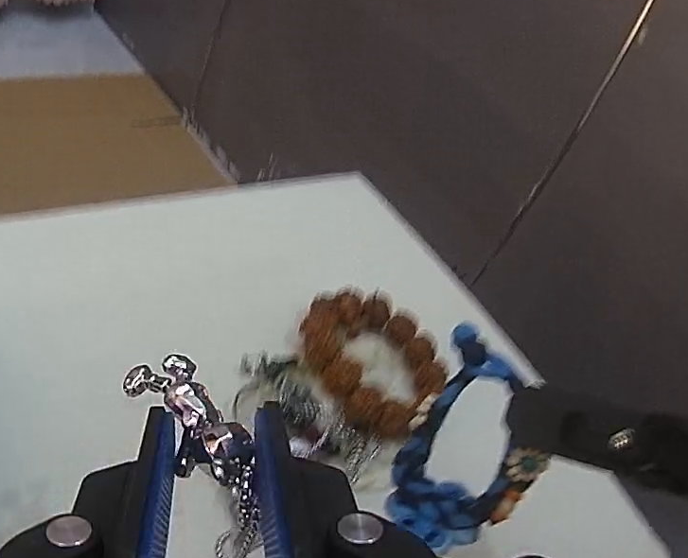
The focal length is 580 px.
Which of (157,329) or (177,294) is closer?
(157,329)

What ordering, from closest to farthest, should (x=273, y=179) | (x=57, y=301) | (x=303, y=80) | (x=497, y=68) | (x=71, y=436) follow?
(x=71, y=436) < (x=57, y=301) < (x=497, y=68) < (x=303, y=80) < (x=273, y=179)

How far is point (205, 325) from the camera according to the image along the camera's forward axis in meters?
0.29

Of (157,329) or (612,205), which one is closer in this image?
(157,329)

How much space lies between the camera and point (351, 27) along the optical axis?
884mm

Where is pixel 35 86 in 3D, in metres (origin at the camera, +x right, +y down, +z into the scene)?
(-0.695, -0.453, 1.156)

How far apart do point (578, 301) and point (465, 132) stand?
27.2 cm

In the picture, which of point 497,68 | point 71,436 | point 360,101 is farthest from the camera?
point 360,101

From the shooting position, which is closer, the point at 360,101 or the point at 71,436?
the point at 71,436

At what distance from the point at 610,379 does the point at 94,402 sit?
64.4 centimetres

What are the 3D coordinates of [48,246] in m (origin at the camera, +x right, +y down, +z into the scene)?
(-0.155, -0.017, 0.280)

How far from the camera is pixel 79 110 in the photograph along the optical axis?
1152mm

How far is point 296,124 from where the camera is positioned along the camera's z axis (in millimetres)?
1022

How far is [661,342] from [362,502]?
530 mm

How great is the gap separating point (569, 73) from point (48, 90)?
109.9 cm

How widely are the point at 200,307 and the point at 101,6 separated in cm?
160.2

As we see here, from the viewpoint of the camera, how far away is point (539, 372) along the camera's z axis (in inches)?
29.85

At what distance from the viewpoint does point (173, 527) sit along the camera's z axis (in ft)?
0.69

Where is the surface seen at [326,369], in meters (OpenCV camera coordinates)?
(-0.008, 0.044, 0.285)

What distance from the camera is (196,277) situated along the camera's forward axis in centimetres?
31.2

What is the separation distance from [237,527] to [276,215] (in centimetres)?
21.7

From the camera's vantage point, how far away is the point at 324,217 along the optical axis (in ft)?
1.32

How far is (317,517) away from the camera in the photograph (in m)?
0.09
